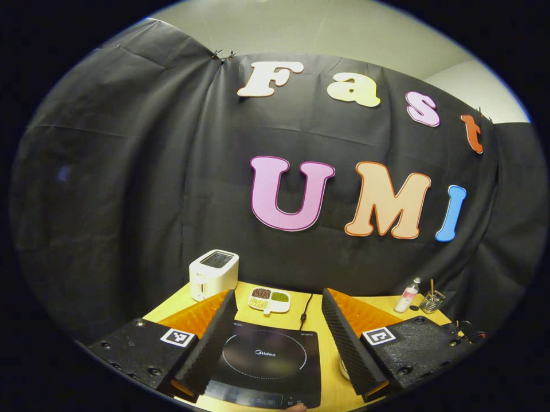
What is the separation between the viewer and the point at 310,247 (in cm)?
67.2

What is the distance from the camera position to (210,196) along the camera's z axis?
2.354 ft

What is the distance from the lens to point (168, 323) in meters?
0.07

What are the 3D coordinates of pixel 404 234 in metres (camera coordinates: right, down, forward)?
(0.520, 0.129, 0.597)

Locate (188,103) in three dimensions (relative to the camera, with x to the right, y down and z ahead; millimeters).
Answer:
(-391, -523, 636)

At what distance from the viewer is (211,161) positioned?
707mm

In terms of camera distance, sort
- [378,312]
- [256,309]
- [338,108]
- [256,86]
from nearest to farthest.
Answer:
[378,312], [256,309], [338,108], [256,86]

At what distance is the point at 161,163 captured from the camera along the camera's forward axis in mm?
597

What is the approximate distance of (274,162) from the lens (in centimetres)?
65.3

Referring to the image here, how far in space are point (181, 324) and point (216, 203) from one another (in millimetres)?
670

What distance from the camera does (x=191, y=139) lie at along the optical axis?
700 mm

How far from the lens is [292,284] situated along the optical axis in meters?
0.71

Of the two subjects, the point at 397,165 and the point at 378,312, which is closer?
the point at 378,312

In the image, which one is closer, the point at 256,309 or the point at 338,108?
the point at 256,309

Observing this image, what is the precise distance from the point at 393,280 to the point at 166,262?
1.00m

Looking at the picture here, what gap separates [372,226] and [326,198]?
0.703 ft

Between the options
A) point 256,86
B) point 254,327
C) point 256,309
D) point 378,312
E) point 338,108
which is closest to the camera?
point 378,312

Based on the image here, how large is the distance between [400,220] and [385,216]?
7.8cm

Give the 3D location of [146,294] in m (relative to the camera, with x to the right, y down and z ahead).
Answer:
(-0.548, 0.420, 0.547)

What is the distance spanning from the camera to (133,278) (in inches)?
19.92

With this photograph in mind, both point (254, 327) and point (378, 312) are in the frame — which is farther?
point (254, 327)

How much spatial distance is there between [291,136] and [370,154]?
1.019 feet

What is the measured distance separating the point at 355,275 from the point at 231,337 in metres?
0.56
